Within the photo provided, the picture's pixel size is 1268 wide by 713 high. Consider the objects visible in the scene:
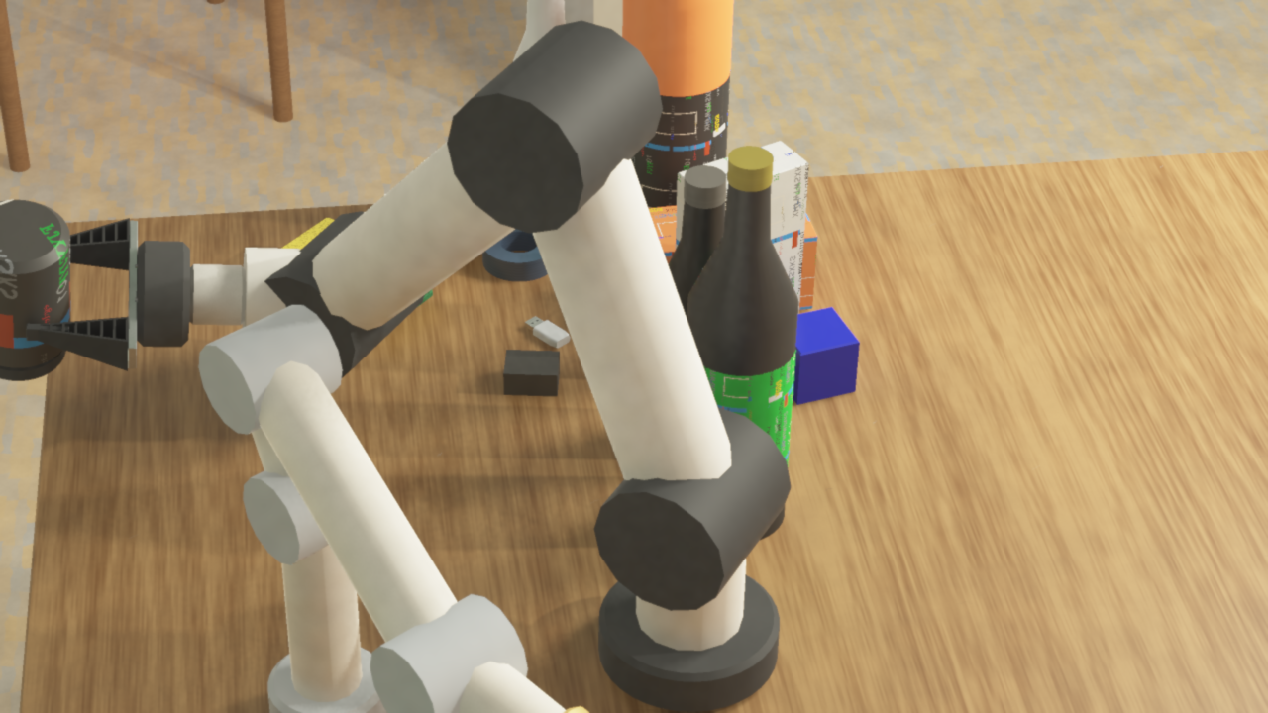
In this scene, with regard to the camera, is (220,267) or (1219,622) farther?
(220,267)

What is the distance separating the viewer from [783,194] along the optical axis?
188.6 centimetres

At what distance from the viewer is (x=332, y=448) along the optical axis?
1.443 meters

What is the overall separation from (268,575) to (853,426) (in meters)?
0.460

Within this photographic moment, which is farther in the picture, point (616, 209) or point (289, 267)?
point (289, 267)

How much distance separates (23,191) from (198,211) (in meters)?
0.251

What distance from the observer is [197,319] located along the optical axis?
1844 millimetres

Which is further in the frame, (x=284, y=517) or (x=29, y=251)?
(x=29, y=251)

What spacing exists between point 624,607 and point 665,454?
0.528ft

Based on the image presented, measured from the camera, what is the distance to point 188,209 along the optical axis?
3421mm

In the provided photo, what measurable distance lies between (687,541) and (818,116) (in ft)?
7.025

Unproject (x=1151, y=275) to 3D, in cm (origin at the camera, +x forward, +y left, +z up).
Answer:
(207.7, -42.9, 6.7)

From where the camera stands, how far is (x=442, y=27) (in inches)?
151.35

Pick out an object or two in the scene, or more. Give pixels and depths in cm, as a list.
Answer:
- block (531, 372): 192.0 cm

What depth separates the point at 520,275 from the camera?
80.76 inches

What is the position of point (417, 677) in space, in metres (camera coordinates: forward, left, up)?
(1.333, 0.115, -0.171)

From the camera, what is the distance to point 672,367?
1550 mm

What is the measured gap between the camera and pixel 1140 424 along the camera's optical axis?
1915mm
